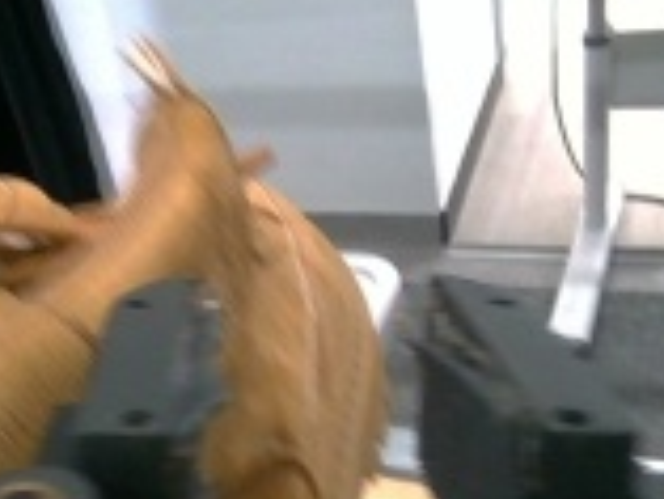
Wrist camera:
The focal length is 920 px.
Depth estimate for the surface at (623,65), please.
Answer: Roughly 1.61 m
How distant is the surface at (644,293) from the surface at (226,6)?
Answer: Roughly 0.89 m
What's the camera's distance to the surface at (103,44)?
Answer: Roughly 1.80 m
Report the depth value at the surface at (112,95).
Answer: Roughly 1.85 m
